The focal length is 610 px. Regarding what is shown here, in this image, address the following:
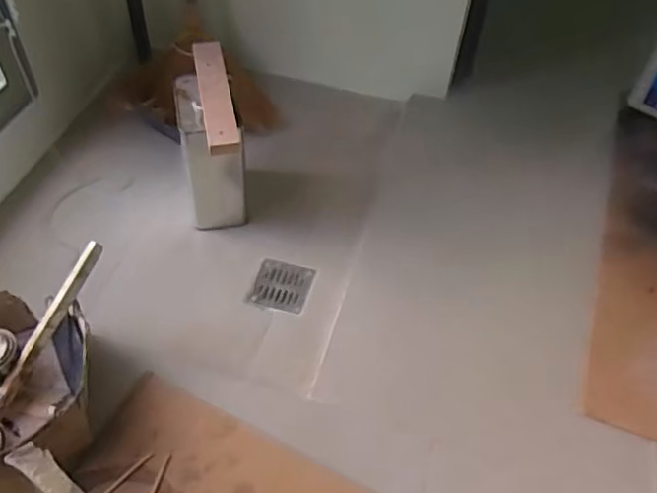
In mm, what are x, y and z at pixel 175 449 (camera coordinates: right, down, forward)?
(-214, 283, 844)

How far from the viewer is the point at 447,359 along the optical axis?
3.111ft

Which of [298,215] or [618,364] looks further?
[298,215]

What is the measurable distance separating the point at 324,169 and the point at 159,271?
448 millimetres

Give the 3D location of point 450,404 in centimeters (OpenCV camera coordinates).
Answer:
(18.1, 23.5, 91.0)

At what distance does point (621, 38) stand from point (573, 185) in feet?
3.033

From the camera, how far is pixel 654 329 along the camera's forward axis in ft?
3.234

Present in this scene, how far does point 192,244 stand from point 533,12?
52.68 inches

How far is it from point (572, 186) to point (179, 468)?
89.1cm

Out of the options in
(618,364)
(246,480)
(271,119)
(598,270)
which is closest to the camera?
(246,480)

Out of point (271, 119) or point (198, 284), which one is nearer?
point (198, 284)

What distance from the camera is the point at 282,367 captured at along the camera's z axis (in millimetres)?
956

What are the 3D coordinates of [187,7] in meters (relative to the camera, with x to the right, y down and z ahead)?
(-0.307, -0.520, 1.315)

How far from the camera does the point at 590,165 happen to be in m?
1.269

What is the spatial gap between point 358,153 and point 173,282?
1.745 ft

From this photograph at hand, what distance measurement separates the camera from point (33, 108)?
1.157 metres

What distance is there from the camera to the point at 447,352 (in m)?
0.954

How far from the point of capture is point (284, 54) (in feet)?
4.854

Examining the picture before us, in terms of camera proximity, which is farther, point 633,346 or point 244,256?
point 244,256

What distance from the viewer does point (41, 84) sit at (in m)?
1.177

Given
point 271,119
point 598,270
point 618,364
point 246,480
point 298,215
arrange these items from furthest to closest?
point 271,119
point 298,215
point 598,270
point 618,364
point 246,480

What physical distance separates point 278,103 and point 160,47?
0.296 meters

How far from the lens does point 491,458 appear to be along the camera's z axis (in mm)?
879
